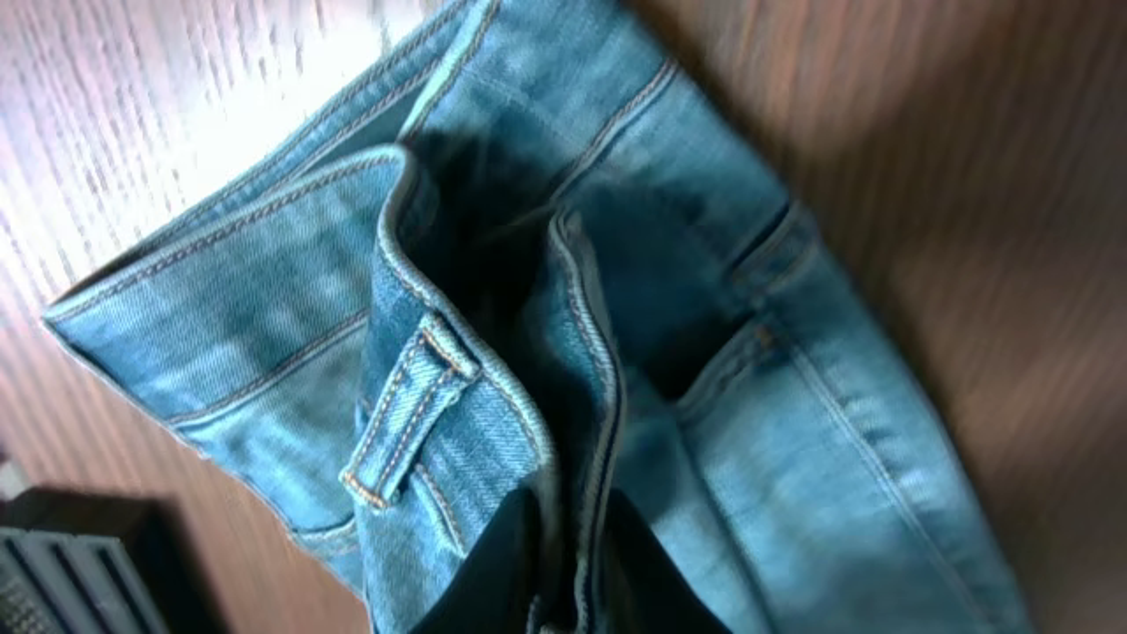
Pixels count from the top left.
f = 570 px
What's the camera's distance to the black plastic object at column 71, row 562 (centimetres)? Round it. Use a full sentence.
Measured from the camera, the black plastic object at column 71, row 562 is 22cm away.

